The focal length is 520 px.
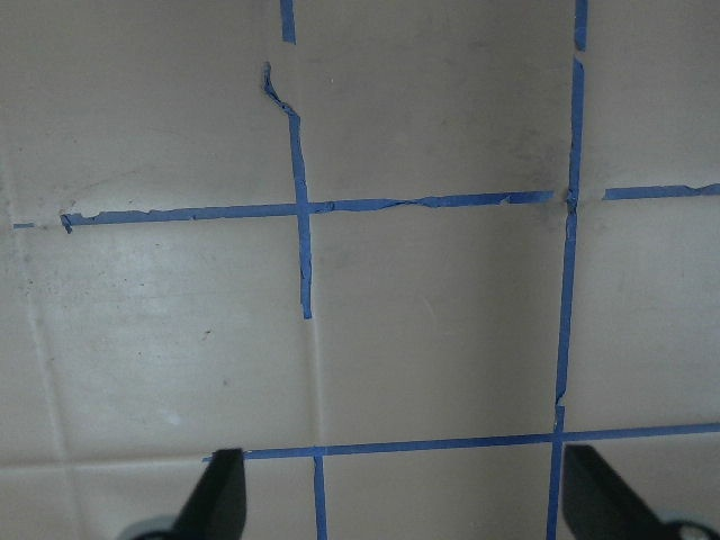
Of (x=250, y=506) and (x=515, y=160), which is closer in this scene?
(x=515, y=160)

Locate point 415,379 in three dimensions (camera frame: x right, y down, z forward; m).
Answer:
(0.046, 0.107, 0.493)

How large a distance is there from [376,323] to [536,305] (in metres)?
0.148

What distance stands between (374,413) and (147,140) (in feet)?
1.043

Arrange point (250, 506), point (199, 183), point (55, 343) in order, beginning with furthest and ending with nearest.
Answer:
point (250, 506) → point (55, 343) → point (199, 183)

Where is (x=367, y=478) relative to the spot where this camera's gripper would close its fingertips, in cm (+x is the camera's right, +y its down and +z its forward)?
(-1.0, 15.1, 35.7)

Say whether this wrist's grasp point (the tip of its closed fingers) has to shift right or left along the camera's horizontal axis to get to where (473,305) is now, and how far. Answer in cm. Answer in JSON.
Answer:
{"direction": "right", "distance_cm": 8.7}

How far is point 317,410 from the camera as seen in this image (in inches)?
19.57

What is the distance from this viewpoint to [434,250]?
0.463 m

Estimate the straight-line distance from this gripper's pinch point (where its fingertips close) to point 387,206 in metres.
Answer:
0.314

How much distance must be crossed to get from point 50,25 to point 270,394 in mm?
360

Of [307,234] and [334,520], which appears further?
[334,520]

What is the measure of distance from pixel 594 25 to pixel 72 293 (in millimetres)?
500

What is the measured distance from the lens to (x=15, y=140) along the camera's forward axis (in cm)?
42.8

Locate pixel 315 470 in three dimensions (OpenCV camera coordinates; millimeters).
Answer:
(-51, 202, 513)

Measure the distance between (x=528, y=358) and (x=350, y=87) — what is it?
0.966 ft

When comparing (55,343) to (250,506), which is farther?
(250,506)

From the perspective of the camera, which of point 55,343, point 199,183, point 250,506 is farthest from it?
point 250,506

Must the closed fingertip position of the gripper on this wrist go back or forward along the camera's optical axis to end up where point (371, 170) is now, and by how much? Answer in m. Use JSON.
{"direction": "forward", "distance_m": 0.285}

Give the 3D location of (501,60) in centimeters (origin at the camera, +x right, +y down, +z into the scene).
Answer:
(11.0, -17.0, 42.7)

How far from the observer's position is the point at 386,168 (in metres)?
0.445

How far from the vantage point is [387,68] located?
0.425m

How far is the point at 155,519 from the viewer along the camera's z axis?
1.705 feet

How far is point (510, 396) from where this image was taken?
1.642 ft

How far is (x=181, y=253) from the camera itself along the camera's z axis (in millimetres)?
456

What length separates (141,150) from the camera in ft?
1.423

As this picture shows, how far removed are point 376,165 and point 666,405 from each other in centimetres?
36.9
